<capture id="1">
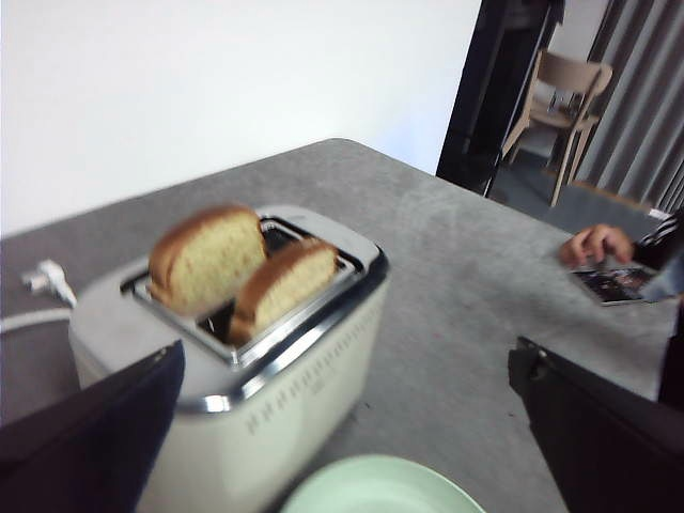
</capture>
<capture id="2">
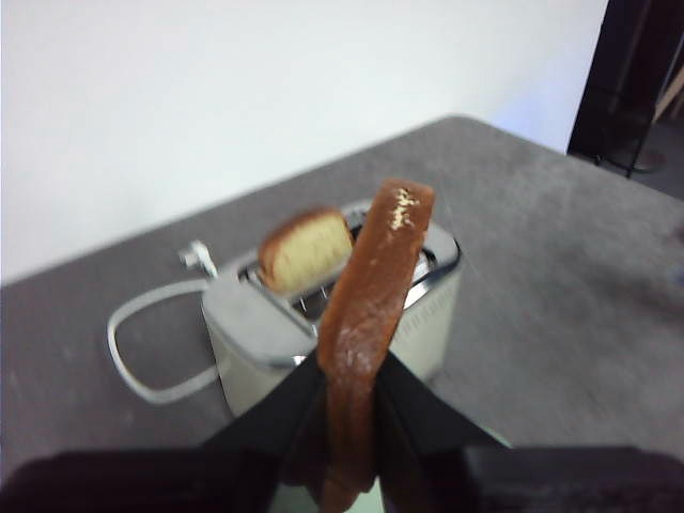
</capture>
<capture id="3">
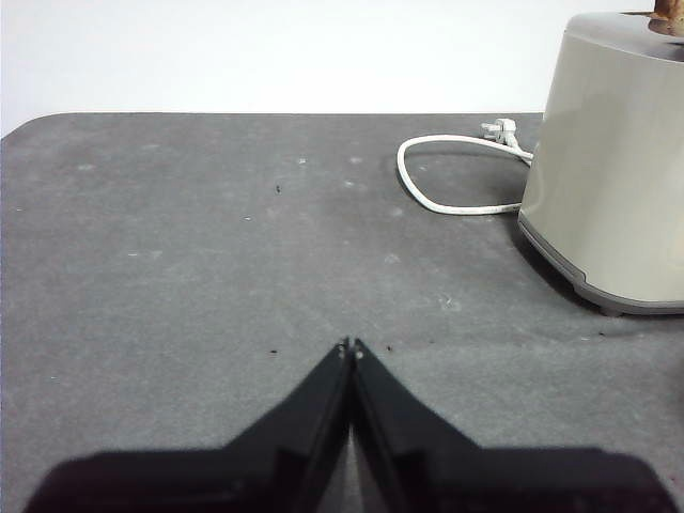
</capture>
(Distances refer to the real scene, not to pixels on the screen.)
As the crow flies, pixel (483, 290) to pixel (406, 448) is 31.0 centimetres.
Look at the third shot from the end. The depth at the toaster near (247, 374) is 31.3 centimetres.
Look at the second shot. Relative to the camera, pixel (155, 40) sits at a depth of 69.8 centimetres.
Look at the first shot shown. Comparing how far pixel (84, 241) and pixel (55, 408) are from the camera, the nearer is pixel (55, 408).
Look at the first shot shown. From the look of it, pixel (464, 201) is 100.9 centimetres from the camera.
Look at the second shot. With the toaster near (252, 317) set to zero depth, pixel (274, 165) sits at 52.9 centimetres.
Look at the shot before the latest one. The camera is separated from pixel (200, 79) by 76.9 centimetres.
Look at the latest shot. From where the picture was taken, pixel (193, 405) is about 27.1 centimetres away.
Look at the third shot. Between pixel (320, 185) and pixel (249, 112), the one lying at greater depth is pixel (249, 112).
